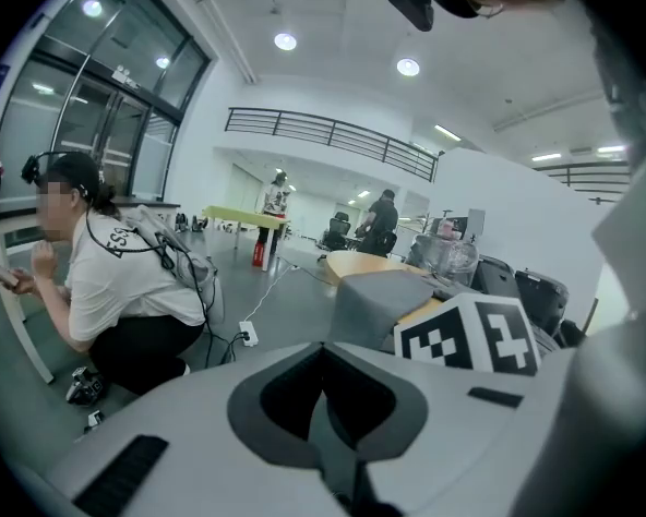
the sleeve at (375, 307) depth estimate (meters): 0.26
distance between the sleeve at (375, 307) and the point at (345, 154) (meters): 4.48
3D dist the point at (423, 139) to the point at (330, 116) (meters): 4.08
